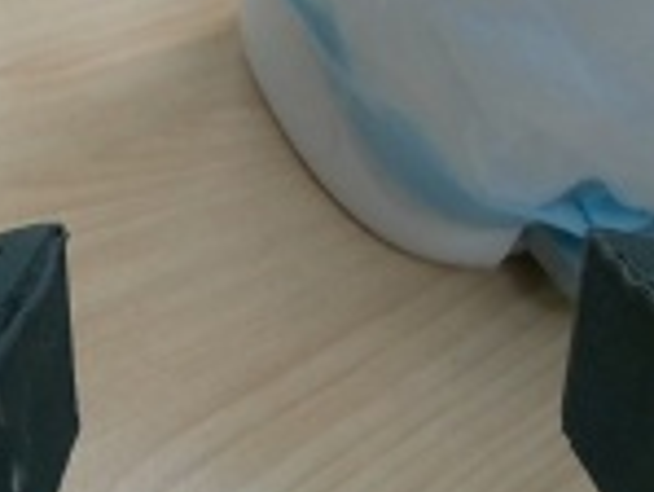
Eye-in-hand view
Is the point at (485, 155) less than 49 cm away from where the picture was taken? Answer: yep
At what distance from the camera does the point at (278, 428) appear? Measure in centimetres. Answer: 26.4 cm
Please report the distance between the lens and the point at (449, 15). Measure in centimetres. Answer: 23.3 cm
Of the point at (524, 296) and the point at (243, 54), is the latter farther from the camera? Answer: yep
Estimate the distance that separates the point at (485, 155) and the point at (476, 24). Measure in centimetres. Answer: 4.3 cm
